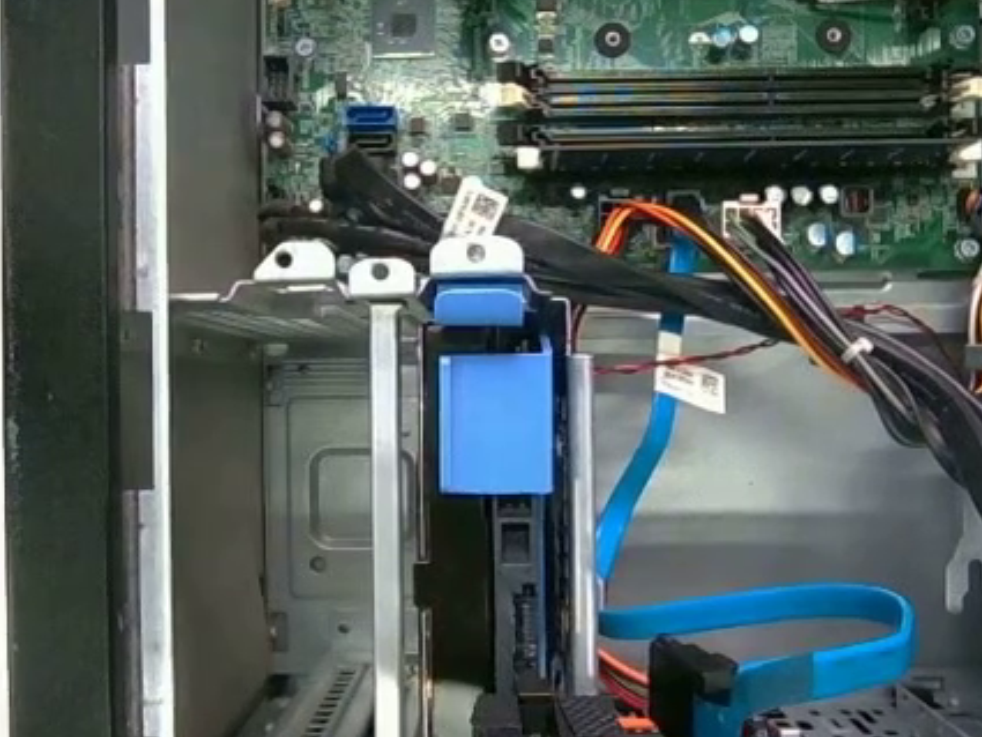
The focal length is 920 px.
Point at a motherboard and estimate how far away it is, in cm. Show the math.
Location: (574, 15)
Edge pixels: (264, 46), (980, 46)
Apparent size = 980 - 264 = 716 px
True size ~ 24.5 cm
Distance = focal length * true size / apparent size = 920 * 24.5 / 716 = 31.5 cm
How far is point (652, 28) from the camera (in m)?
0.31
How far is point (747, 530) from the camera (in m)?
0.33
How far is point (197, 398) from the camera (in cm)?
25.0
